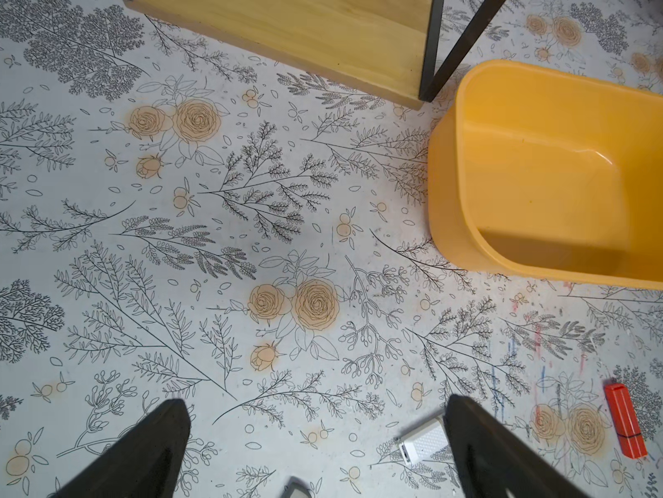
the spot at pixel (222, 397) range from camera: 8 in.
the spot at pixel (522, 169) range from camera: 12 in.
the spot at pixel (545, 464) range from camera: 3 in.
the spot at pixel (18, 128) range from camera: 8 in.
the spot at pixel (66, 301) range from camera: 7 in.
